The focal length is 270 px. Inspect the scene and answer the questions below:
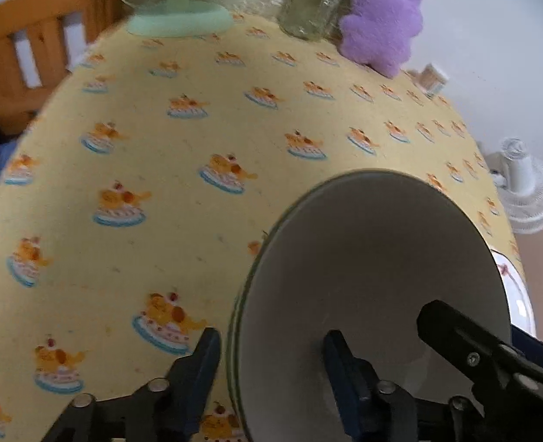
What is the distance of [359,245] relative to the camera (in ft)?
0.354

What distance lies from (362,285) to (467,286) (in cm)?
5.2

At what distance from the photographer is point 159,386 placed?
66 mm

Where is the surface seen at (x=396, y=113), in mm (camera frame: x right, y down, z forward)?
(183, -168, 346)

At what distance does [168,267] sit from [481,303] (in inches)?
6.86

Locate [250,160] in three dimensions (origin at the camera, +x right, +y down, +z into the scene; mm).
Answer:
(-17, -50, 214)

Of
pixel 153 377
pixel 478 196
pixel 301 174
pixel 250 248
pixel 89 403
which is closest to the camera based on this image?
pixel 89 403

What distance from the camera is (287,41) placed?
36.2 cm

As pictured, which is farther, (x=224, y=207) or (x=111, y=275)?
(x=224, y=207)

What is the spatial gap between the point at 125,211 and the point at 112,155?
56 millimetres

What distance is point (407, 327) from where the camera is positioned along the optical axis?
11.4 cm

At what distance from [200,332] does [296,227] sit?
4.06 inches

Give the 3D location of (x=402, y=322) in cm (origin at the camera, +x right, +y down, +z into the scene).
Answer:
(6.7, 4.9, 11.5)

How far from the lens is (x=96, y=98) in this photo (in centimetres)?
20.5

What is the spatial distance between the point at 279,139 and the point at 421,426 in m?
0.232

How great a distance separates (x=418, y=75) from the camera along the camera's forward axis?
17.76 inches

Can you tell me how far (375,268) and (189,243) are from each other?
0.375ft

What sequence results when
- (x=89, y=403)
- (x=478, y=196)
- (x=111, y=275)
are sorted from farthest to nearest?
(x=478, y=196) > (x=111, y=275) > (x=89, y=403)

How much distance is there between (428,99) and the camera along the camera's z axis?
17.64 inches

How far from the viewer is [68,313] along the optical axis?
0.400 ft

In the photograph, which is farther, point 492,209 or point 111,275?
point 492,209

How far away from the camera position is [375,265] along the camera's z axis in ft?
0.372

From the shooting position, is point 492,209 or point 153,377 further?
point 492,209
